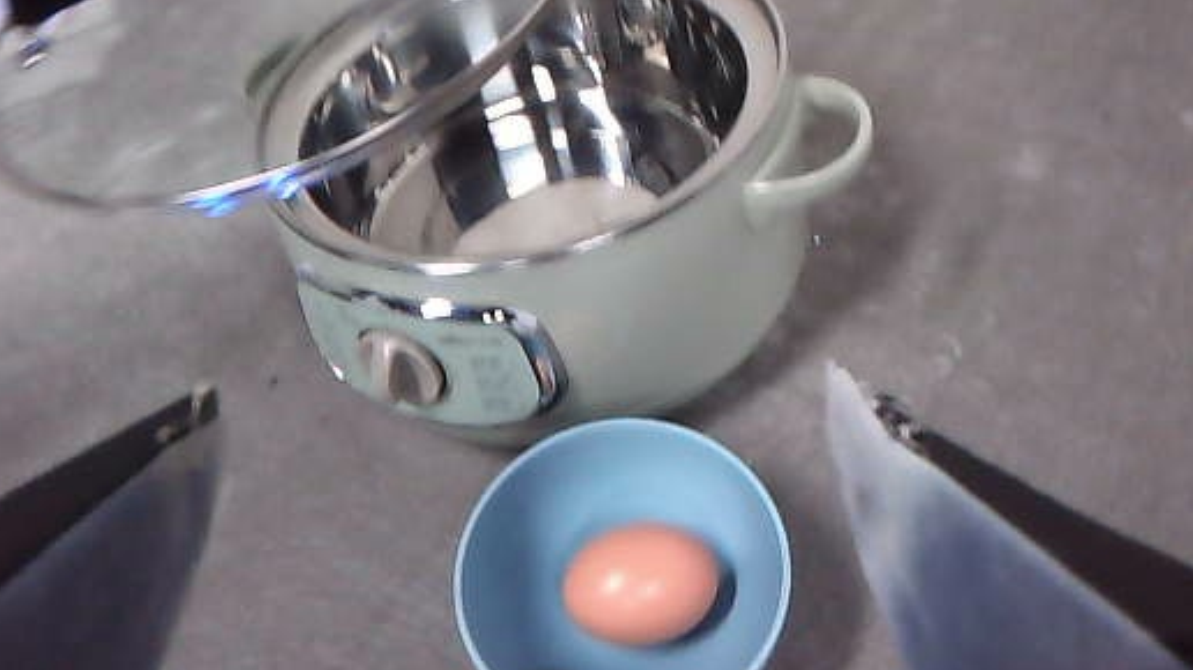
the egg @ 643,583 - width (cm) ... 6
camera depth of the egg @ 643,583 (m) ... 0.38
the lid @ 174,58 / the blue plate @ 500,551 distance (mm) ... 242
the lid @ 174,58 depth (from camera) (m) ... 0.44
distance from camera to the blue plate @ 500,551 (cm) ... 40
